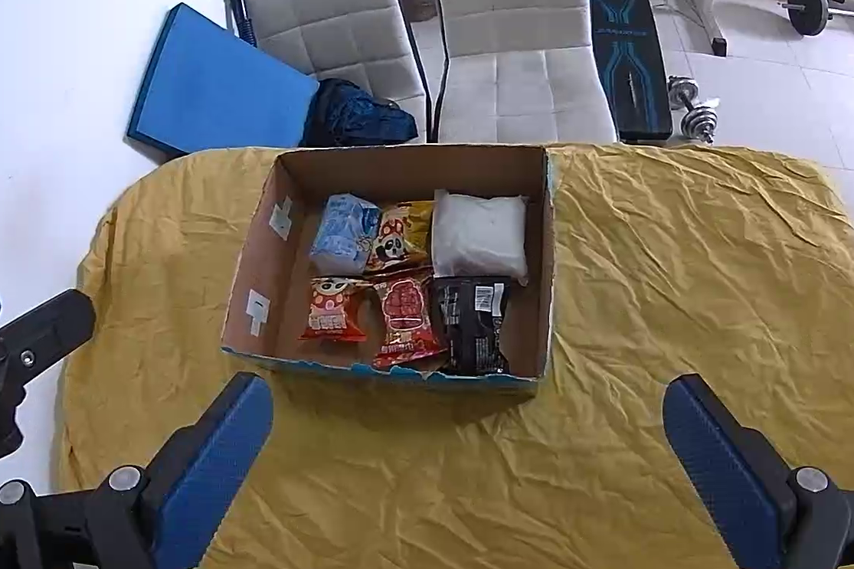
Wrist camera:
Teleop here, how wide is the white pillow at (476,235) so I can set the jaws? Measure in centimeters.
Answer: 10.4 cm
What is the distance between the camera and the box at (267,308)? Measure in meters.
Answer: 0.531 m
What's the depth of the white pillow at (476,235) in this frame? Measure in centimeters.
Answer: 51.0 cm
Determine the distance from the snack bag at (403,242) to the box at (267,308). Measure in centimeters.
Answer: 18.5 cm
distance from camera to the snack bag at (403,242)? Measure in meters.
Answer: 0.545 m
